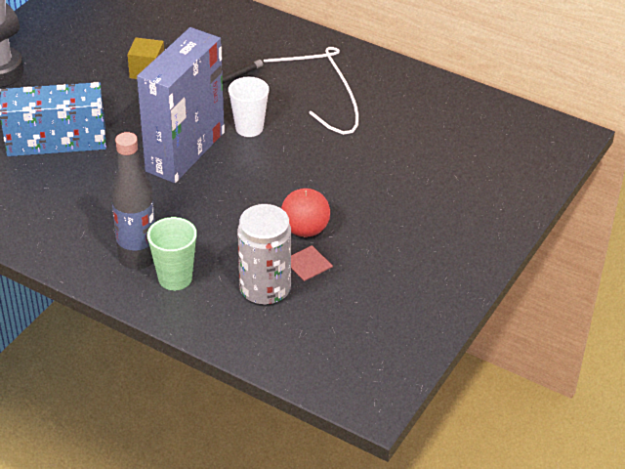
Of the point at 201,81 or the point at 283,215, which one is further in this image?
the point at 201,81

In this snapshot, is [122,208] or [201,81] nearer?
[122,208]

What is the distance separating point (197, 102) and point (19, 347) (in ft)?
3.337

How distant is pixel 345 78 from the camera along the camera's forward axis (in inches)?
97.56

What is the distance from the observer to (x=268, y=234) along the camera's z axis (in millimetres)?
1982

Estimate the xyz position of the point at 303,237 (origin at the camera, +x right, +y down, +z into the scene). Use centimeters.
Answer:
(-1.4, 0.5, 218.0)

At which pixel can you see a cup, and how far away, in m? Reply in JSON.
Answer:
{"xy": [173, 251], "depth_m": 2.024}

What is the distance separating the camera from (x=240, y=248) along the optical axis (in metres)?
2.018

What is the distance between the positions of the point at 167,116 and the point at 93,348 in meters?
0.986

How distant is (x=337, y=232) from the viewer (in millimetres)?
2191

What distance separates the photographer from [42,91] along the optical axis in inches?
90.06

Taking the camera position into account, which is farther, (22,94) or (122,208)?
(22,94)

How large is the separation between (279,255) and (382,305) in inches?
7.15

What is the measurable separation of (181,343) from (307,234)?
10.84 inches

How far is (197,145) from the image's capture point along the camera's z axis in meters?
2.292

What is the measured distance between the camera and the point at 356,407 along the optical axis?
1.935 meters

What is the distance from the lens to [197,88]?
2221mm

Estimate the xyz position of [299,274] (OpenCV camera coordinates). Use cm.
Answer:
(-2.0, 6.0, 212.0)
